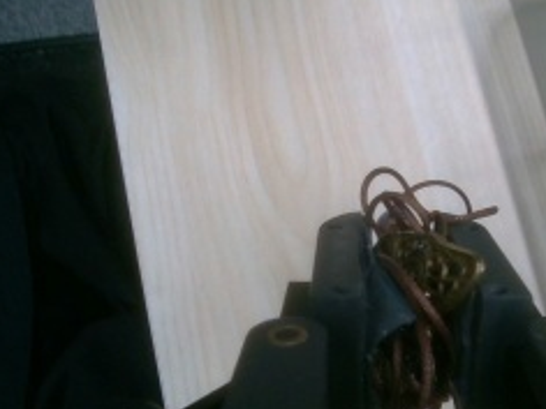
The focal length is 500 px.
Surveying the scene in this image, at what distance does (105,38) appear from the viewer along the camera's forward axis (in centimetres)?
20.9

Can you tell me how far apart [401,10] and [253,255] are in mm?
111

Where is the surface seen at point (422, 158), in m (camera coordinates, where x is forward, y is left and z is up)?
(0.182, -0.056, 0.017)

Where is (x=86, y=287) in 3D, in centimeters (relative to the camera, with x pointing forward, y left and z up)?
(28.5, 9.7, -4.5)

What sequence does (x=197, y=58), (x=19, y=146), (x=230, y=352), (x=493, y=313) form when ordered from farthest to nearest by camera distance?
(x=19, y=146), (x=197, y=58), (x=230, y=352), (x=493, y=313)

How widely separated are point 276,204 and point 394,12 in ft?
0.290

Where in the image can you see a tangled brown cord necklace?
[424,259]

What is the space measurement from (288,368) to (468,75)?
15.8 cm

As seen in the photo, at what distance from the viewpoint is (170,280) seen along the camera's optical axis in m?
0.189

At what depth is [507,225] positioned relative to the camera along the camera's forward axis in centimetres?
17.3

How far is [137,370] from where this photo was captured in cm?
27.1

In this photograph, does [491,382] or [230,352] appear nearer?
[491,382]

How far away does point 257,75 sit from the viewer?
0.648 feet

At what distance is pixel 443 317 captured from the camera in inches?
3.27

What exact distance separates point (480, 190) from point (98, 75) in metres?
0.275

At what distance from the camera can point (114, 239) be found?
0.957 ft

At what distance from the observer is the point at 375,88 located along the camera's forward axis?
7.46 inches

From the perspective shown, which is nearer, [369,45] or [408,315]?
[408,315]
